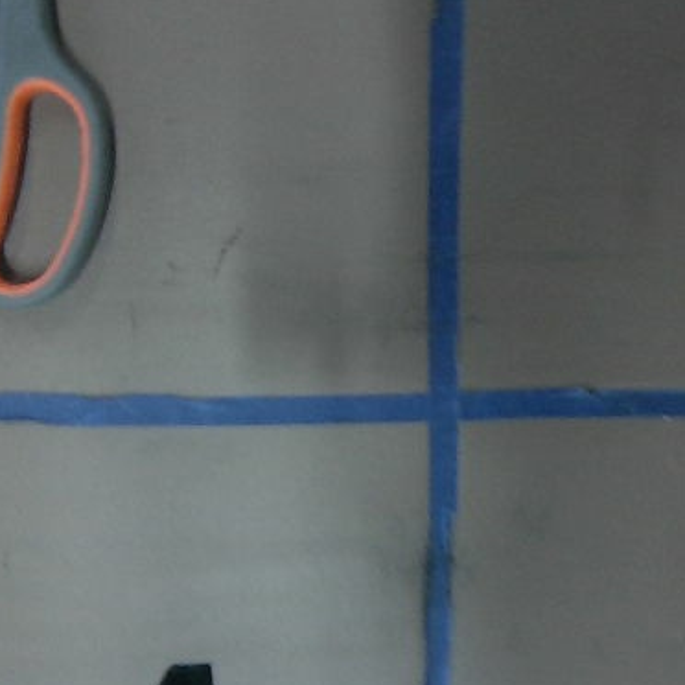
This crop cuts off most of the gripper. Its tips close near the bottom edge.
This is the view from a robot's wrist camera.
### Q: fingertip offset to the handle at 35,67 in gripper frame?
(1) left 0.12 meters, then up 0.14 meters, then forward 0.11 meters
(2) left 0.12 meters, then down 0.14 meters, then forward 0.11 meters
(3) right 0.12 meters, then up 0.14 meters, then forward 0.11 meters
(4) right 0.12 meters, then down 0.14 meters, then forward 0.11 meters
(1) left 0.12 meters, then up 0.14 meters, then forward 0.11 meters

